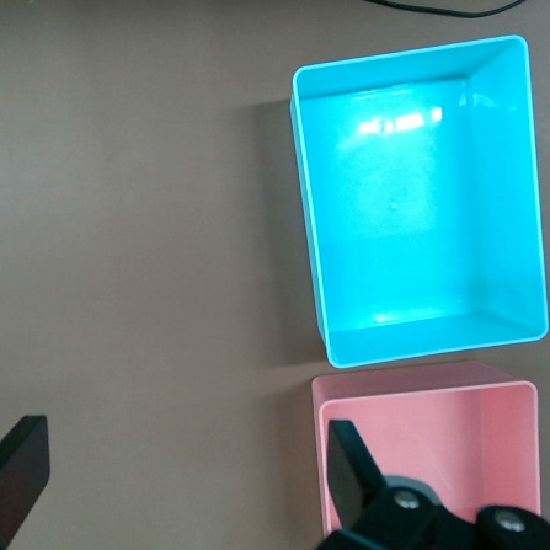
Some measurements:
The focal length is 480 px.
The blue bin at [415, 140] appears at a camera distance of 58.2 centimeters.
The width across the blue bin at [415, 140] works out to 24.4 centimeters.
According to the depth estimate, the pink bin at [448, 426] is 61.8 centimeters from the camera.
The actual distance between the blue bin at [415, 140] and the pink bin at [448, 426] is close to 37.1 centimeters.
